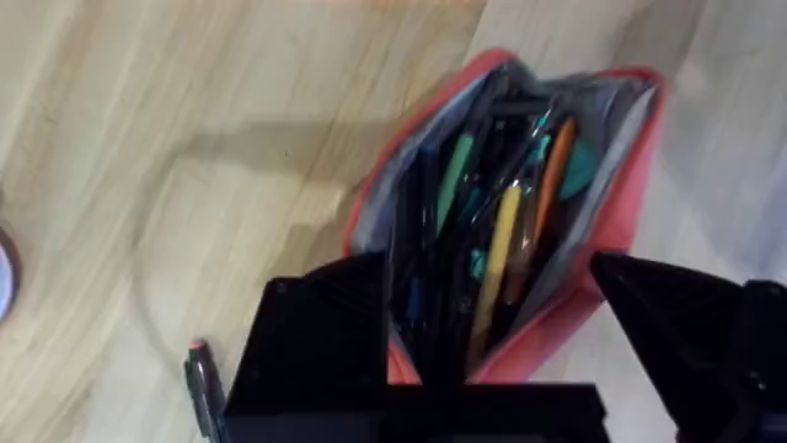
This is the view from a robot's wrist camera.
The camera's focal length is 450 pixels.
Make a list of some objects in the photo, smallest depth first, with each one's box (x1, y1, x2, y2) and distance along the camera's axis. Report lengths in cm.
- black pen: [470, 103, 563, 226], 25.2 cm
- yellow pencil: [466, 185, 521, 367], 25.4 cm
- black pen: [409, 146, 441, 372], 25.6 cm
- orange pen: [502, 118, 577, 305], 25.9 cm
- black pen: [183, 340, 230, 443], 26.4 cm

